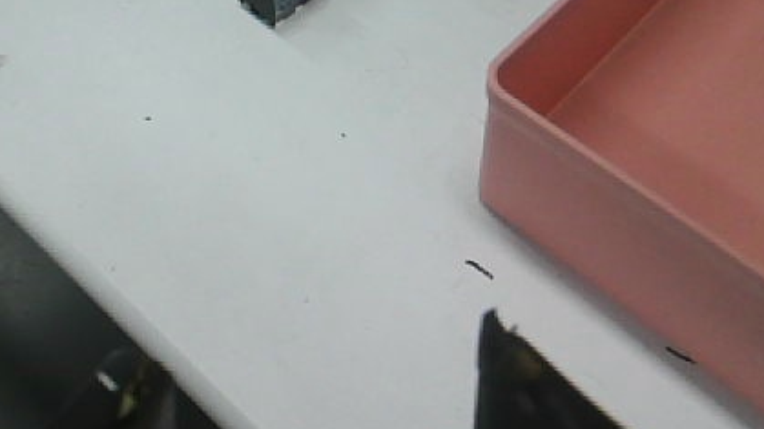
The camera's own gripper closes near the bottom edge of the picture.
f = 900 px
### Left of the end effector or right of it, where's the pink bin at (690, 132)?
right

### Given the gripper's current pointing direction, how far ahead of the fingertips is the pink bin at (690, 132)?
0.351 meters

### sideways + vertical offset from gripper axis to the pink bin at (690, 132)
right 0.197 meters, then down 0.078 meters

